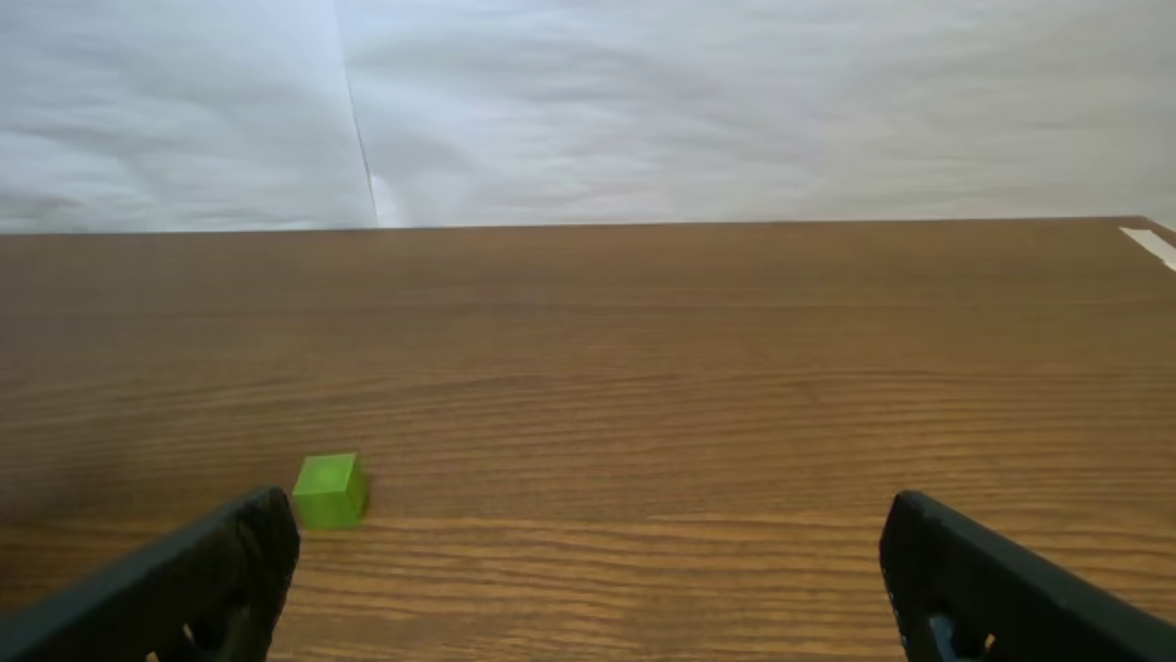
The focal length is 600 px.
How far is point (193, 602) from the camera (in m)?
0.074
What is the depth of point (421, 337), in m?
0.464
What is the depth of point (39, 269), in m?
0.582
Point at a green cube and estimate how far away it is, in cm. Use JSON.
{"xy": [329, 491], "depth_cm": 29.4}
